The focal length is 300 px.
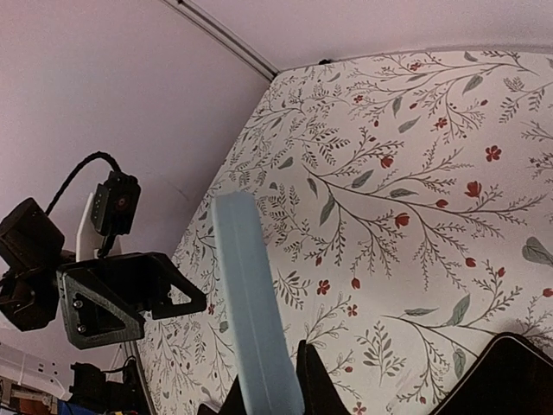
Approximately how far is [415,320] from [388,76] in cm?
30.7

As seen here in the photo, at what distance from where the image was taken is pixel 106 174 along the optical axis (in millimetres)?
552

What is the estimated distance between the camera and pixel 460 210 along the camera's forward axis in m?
0.22

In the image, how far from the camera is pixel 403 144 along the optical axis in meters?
0.29

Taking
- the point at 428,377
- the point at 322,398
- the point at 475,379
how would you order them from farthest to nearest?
1. the point at 428,377
2. the point at 475,379
3. the point at 322,398

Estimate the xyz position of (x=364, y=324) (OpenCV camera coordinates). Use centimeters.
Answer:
(7.7, 10.6, 24.3)

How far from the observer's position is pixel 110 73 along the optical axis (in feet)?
1.63

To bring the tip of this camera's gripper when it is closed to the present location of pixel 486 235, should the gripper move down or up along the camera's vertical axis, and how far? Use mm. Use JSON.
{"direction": "up", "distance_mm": 29}

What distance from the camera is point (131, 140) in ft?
1.84

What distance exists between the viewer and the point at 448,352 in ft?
0.58

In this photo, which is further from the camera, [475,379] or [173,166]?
[173,166]

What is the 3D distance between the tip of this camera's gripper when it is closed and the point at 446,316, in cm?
16.6

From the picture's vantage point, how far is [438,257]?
21.9cm

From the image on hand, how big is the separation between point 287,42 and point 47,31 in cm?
49.8

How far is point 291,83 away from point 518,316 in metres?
0.53

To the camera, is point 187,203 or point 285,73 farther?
point 187,203

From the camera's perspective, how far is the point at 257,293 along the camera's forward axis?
0.215ft

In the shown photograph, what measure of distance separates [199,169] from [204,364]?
431 mm

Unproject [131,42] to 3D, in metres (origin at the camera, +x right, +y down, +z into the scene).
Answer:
(-0.305, -0.341, 0.498)

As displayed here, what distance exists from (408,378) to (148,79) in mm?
654

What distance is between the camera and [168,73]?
0.56 meters

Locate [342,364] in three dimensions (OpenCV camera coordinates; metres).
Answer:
(0.059, 0.144, 0.239)

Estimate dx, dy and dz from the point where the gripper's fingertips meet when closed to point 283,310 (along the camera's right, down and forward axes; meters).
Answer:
(0.005, 0.066, 0.227)

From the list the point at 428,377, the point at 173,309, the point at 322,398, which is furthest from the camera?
the point at 173,309

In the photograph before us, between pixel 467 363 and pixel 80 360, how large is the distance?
32.51 inches

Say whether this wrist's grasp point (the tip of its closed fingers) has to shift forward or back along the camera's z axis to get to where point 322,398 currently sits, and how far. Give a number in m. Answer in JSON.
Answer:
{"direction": "back", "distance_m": 0.033}
